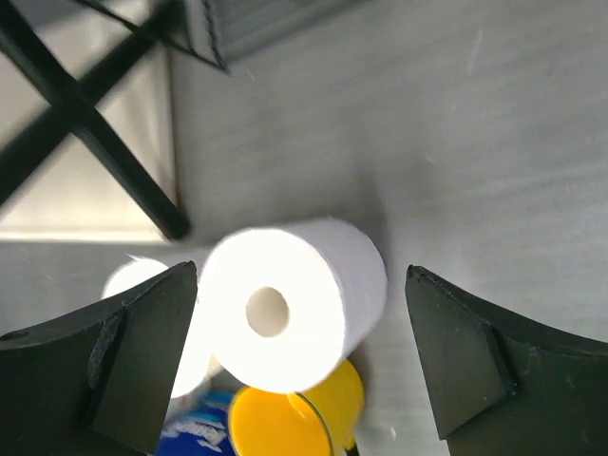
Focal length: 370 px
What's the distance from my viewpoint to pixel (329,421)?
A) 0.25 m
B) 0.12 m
A)
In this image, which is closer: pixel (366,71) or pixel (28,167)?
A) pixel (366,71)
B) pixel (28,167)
B)
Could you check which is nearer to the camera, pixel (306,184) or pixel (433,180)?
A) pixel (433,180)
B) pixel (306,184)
A)
